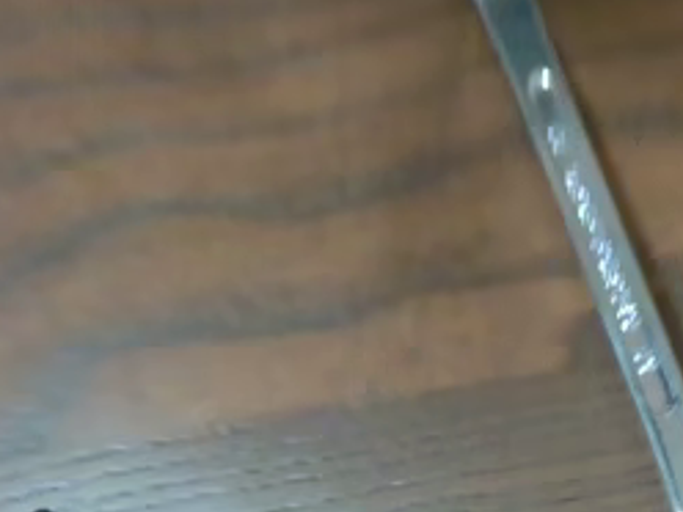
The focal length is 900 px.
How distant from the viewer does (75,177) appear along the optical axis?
178 millimetres

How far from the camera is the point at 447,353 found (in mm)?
174

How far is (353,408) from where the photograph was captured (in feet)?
0.578

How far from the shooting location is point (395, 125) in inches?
6.80

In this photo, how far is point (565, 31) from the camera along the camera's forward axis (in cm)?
16.9

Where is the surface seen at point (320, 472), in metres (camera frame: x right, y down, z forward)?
(-0.003, 0.043, 0.177)

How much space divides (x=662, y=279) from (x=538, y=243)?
0.026 meters

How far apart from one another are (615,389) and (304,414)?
6.2cm

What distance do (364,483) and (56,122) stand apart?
0.090 metres

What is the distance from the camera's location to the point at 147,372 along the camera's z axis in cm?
17.9

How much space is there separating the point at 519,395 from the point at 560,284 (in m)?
0.023

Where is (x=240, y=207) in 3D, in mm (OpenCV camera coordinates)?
(-18, -9, 176)

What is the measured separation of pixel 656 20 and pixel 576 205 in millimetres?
40

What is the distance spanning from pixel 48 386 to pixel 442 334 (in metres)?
0.076

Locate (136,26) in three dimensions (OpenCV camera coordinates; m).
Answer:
(-0.037, -0.042, 0.176)

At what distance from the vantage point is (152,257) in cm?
17.8

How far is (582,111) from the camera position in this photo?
169 millimetres

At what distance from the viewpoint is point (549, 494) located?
0.570 ft
